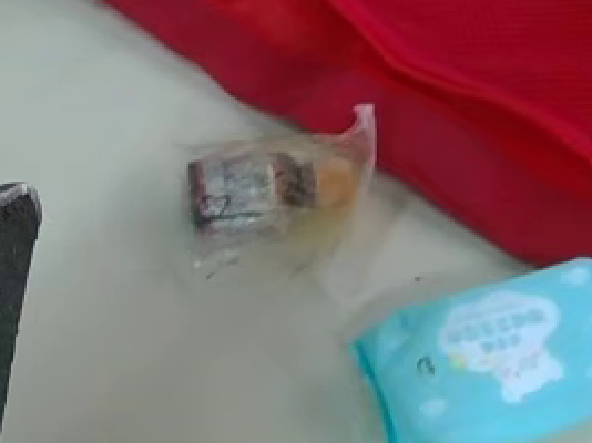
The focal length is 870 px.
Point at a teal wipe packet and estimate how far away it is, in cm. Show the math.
Pixel: (488, 368)
Edges: (492, 285), (535, 439)
Span in pixels = √((535 − 492)² + (439 − 285)²) = 160 px
Actual span ≈ 4.9 cm
Distance from the camera = focal length × actual span / span in pixels = 870 × 4.9 / 160 = 26.6 cm
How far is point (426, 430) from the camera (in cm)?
25.9
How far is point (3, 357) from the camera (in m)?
0.087
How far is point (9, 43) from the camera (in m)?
0.397
